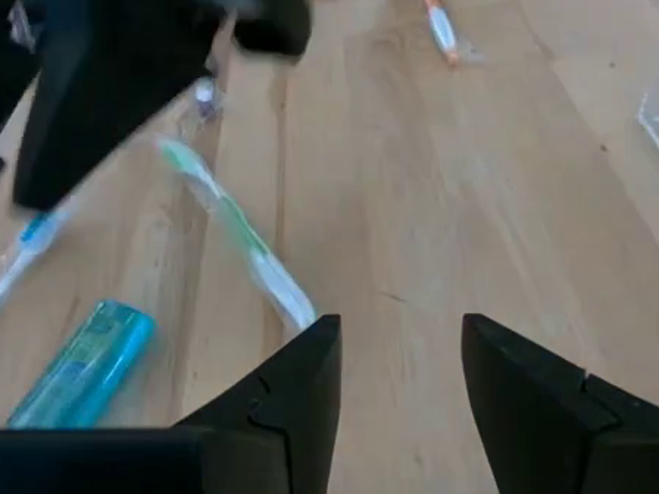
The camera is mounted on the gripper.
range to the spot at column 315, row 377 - 7.3 cm
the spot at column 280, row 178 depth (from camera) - 29.6 cm
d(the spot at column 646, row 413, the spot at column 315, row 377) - 4.6 cm
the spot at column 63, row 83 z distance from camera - 14.6 cm
